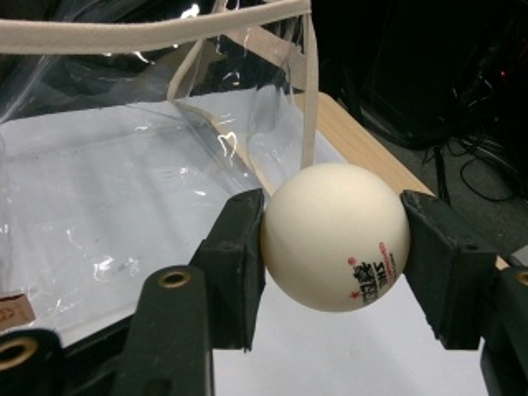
The depth at the bag seen at x=109, y=157 is 15 inches.
Along the camera's viewing axis, the white ping-pong ball seen at x=334, y=236 is 3 inches out.
The bag seen at x=109, y=157 and the white ping-pong ball seen at x=334, y=236 are 14 inches apart.
